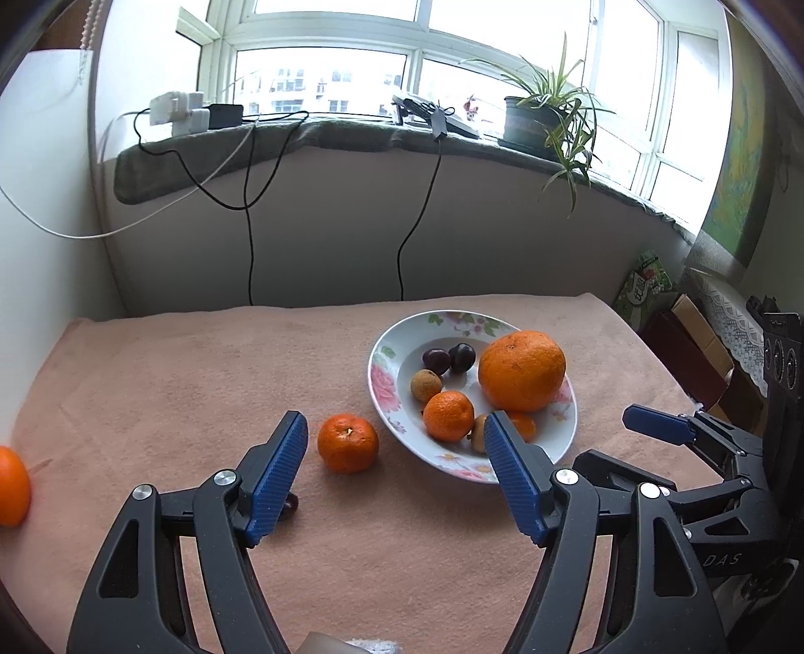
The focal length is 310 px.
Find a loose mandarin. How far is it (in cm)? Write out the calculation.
Location: (347, 443)
Opposite edges: (316, 443), (379, 443)
Span in the image = 379 - 316 = 63 px
Actual span ≈ 4.1 cm
Distance = focal length * actual span / span in the image = 310 * 4.1 / 63 = 20.2 cm
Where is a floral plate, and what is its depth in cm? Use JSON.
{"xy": [563, 438], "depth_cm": 20.4}
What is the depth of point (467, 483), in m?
0.200
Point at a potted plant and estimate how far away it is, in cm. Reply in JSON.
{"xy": [543, 116], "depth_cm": 40.7}
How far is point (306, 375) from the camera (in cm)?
26.0
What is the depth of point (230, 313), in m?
0.309
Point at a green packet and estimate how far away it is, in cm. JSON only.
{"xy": [646, 287], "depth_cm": 63.7}
